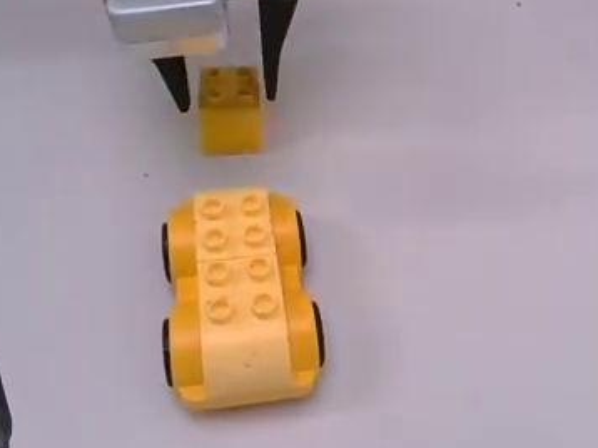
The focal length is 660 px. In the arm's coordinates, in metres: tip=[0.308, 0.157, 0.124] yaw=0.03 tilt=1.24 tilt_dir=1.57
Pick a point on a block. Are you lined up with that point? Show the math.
Block: at (233, 111)
Where the gripper would land if lowered vertically: below the picture
Gap right in the picture ~ -0.040 m
Gap up in the picture ~ 0.213 m
Picture right, in the arm's axes = (cos(yaw), sin(yaw)) = (cos(0.03), sin(0.03)) = (1.000, 0.030)
Picture up, in the arm's axes = (-sin(yaw), cos(yaw)) = (-0.030, 1.000)
Move = gap right * picture right + gap up * picture up = -0.040 * (1.000, 0.030) + 0.213 * (-0.030, 1.000) = (-0.046, 0.212) m
Target = tip + move = (0.308, 0.157) + (-0.046, 0.212) = (0.262, 0.369) m
Distance to move = sqrt((-0.046)**2 + 0.212**2) = 0.217 m
Lined up (within 0.02 m)? 0.217 >= 0.02, so no
